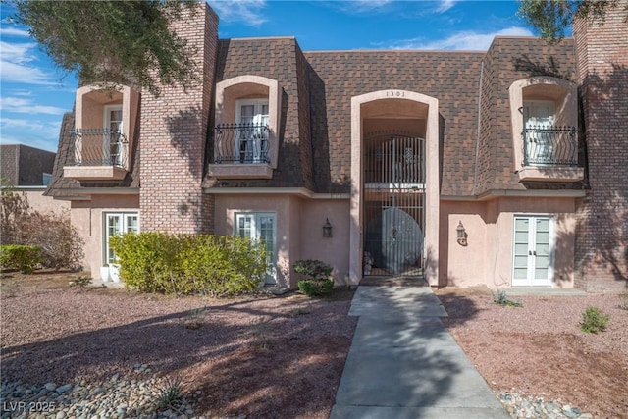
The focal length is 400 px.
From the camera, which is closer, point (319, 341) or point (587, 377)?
point (587, 377)

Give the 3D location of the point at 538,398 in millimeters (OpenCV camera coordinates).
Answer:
(2615, 2209, 4625)

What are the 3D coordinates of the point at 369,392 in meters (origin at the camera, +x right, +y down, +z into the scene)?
(0.67, 2.23, 4.82)

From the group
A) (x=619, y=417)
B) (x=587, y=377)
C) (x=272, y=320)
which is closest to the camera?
(x=619, y=417)

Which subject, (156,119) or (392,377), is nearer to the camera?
(392,377)

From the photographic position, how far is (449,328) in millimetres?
7559

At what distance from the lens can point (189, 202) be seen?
442 inches

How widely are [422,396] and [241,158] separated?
862cm

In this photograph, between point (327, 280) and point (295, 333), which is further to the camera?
point (327, 280)

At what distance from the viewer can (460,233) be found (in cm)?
1197

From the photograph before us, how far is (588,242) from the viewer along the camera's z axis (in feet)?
34.9

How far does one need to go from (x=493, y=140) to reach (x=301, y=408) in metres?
9.32

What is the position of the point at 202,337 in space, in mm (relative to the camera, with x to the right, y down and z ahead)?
(-1918, 2197, 6828)

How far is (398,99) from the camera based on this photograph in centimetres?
1174

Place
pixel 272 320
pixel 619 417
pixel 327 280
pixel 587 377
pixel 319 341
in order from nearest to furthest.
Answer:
pixel 619 417, pixel 587 377, pixel 319 341, pixel 272 320, pixel 327 280

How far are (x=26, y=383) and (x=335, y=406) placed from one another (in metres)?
3.96

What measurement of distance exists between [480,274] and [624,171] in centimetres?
465

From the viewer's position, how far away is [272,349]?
618cm

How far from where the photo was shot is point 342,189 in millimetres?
11969

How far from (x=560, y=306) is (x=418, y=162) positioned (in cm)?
592

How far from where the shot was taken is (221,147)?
11430 millimetres

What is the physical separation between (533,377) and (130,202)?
37.8 feet

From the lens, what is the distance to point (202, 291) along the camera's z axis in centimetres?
1033
